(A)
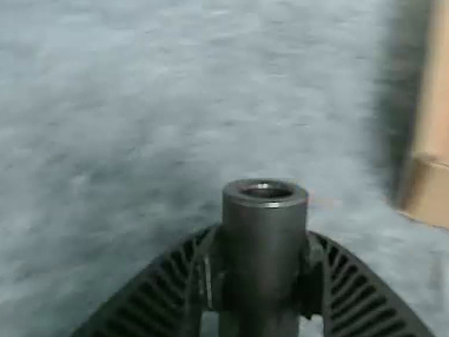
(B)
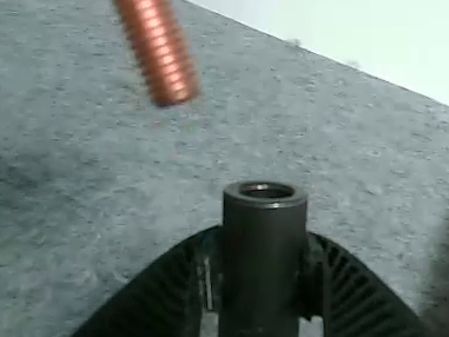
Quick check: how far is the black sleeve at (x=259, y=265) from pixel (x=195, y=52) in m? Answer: 0.39 meters
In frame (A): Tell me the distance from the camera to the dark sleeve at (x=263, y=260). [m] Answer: 0.11 meters
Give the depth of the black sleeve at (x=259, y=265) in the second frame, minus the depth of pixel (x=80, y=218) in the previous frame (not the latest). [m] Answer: -0.10 meters
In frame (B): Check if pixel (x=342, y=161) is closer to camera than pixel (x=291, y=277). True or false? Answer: False
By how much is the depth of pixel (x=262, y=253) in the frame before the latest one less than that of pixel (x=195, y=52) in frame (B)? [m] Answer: 0.36 meters
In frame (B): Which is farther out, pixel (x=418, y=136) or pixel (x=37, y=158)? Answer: Pixel (x=418, y=136)
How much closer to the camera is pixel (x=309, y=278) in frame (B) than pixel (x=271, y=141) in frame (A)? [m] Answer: 0.11 meters
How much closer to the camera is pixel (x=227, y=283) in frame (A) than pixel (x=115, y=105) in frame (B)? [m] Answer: 0.27 meters
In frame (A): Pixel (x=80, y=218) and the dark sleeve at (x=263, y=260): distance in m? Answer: 0.11 meters
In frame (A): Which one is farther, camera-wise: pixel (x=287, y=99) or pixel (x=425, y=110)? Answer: Pixel (x=287, y=99)
